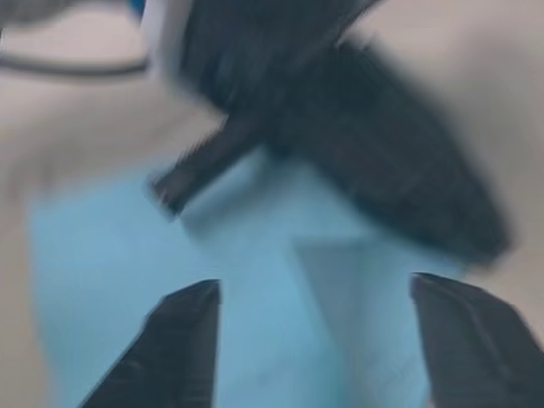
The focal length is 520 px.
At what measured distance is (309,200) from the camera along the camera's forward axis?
0.598 ft

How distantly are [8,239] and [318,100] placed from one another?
165 millimetres

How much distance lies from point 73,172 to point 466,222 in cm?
18.8

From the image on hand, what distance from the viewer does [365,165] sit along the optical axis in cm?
14.9

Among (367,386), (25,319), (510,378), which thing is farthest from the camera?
(25,319)

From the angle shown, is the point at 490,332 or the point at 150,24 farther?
the point at 150,24

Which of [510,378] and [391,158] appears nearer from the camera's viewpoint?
[510,378]

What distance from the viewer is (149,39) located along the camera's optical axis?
162mm

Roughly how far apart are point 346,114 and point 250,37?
0.119ft

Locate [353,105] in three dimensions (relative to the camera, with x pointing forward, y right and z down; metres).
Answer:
(0.161, 0.025, -0.030)

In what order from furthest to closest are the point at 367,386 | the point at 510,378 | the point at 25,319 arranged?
the point at 25,319 > the point at 367,386 > the point at 510,378

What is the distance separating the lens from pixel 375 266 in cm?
15.7

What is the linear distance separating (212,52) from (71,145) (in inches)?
5.46

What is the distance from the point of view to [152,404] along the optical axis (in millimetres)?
61

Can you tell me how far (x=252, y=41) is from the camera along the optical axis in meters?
0.155

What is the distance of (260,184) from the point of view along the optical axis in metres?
0.196

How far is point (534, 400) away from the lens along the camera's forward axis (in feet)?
0.201

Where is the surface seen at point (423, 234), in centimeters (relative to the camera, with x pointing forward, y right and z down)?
(14.8, 4.3, 0.9)

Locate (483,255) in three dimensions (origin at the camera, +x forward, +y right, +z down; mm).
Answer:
(143, 59, 14)

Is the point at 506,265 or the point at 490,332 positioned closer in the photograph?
the point at 490,332

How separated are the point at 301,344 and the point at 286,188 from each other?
0.062 m

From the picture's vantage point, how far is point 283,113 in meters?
0.163

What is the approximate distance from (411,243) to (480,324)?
0.086 metres
